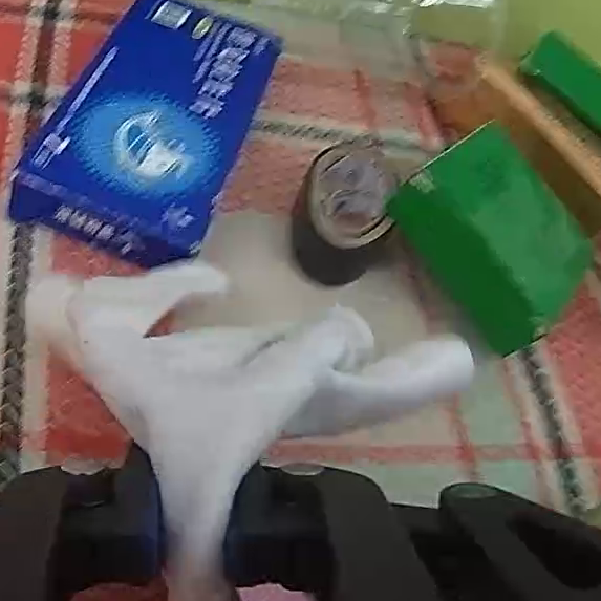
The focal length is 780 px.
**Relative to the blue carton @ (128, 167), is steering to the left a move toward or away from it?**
toward

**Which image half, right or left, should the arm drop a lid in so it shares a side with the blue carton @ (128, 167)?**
left

